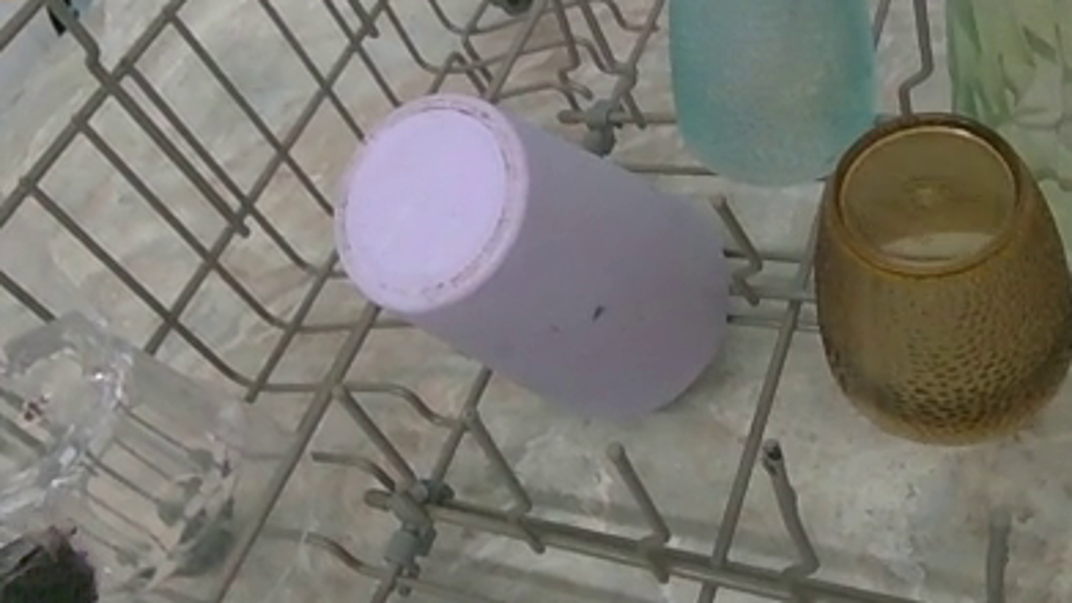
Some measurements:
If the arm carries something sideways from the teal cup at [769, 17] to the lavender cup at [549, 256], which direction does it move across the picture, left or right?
Left
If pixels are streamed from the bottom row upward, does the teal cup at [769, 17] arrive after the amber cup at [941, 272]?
Yes
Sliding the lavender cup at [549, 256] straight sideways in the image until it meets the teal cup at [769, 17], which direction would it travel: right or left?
Right
